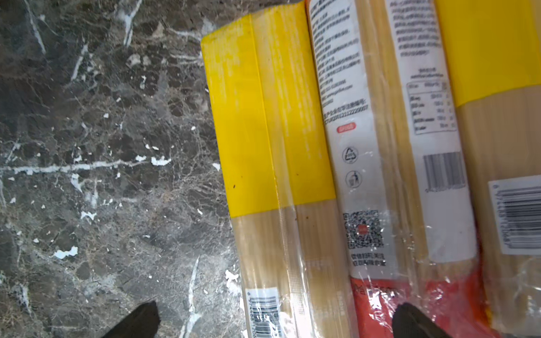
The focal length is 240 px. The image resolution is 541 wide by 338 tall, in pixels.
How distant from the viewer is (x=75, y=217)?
241 millimetres

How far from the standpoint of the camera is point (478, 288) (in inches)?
5.23

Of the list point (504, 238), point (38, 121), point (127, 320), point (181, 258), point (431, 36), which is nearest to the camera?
point (127, 320)

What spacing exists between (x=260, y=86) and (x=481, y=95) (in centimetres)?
13.8

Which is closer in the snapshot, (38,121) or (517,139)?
(517,139)

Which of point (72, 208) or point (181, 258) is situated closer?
point (181, 258)

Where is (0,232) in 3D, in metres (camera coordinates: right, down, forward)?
(-0.298, 0.066, 0.264)

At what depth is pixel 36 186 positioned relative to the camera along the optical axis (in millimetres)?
258

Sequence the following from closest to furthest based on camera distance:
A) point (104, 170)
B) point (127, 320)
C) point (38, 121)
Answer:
1. point (127, 320)
2. point (104, 170)
3. point (38, 121)

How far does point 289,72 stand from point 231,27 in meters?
0.06

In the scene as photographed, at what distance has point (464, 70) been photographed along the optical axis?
14.6cm

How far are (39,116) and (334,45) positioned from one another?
1.038ft

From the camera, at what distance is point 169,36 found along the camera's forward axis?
237 mm

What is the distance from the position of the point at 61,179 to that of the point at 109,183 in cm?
6.2

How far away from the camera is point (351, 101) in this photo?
0.16 metres

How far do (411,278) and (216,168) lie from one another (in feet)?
0.53

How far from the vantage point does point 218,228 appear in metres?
0.20

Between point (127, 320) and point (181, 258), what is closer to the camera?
point (127, 320)

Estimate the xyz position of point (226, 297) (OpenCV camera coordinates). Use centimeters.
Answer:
(-3.6, 10.0, 19.3)

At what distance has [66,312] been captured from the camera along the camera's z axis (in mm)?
231

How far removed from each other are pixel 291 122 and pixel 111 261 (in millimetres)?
209

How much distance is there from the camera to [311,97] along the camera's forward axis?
17.0 cm

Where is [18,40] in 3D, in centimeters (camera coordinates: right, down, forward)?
(-29.3, -14.0, 28.8)
